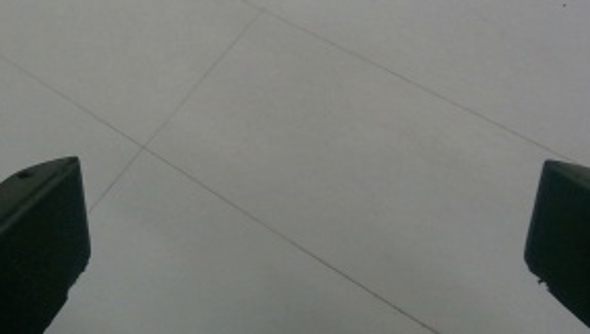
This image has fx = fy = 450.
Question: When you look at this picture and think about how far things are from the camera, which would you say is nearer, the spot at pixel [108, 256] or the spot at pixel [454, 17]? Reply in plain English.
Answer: Looks like the spot at pixel [108, 256].

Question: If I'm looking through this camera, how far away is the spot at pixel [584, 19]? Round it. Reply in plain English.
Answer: I'd estimate 23 cm.

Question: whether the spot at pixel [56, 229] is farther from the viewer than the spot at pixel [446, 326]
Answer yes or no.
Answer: no

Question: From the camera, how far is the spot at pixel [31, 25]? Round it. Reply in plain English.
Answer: About 21 cm.

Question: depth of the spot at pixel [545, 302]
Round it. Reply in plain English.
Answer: The camera is 17 cm from the spot at pixel [545, 302].

